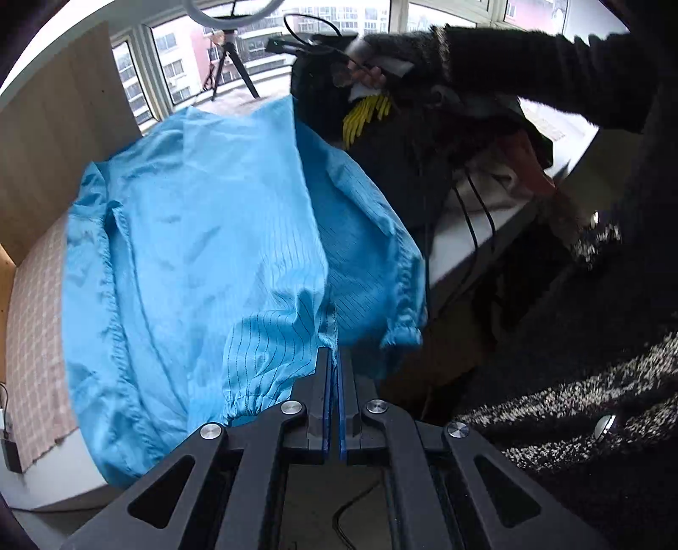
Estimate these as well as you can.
<question>Could you estimate how far point (376, 433) is from the camera?
A) 4 centimeters
B) 7 centimeters</question>
<answer>B</answer>
<question>Camera distance of point (172, 372)?
A) 65 centimeters
B) 20 centimeters
C) 36 centimeters</question>
<answer>B</answer>
<question>Please verify whether the lens is less than 44 centimeters from point (161, 361).
A) Yes
B) No</question>
<answer>A</answer>
<question>how far point (418, 429) from point (138, 228)
A) 39 centimeters
B) 111 centimeters
C) 66 centimeters</question>
<answer>A</answer>
